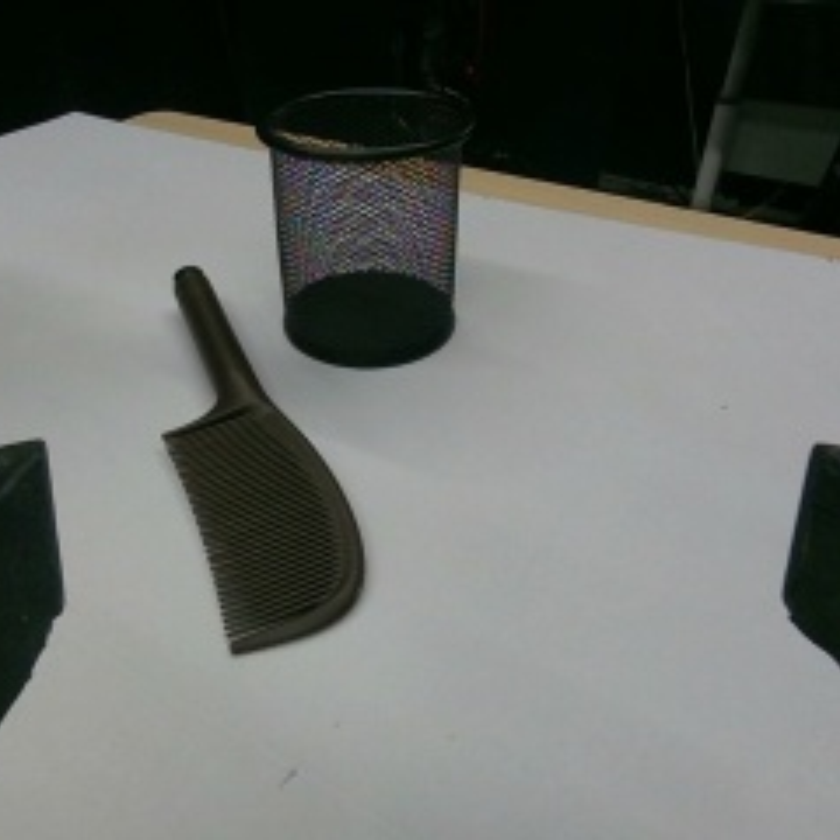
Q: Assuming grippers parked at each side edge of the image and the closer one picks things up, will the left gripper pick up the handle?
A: yes
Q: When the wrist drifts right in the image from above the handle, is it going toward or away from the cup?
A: toward
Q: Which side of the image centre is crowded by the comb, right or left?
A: left
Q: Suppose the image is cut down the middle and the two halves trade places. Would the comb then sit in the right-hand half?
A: yes
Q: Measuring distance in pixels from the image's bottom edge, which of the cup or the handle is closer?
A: the handle
